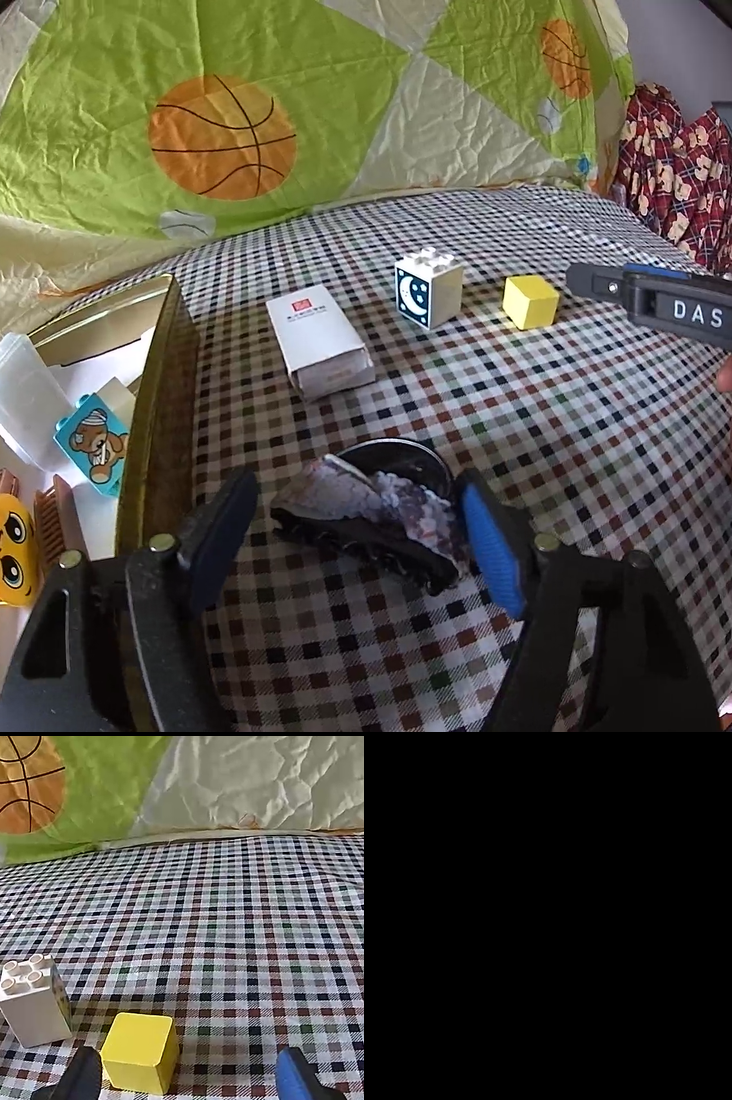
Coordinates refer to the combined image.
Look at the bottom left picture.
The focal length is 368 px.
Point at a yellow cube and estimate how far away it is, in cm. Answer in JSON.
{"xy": [140, 1052], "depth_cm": 15.5}
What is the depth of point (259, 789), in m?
0.342
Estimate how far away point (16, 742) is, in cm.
29.3
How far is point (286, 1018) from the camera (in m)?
0.190
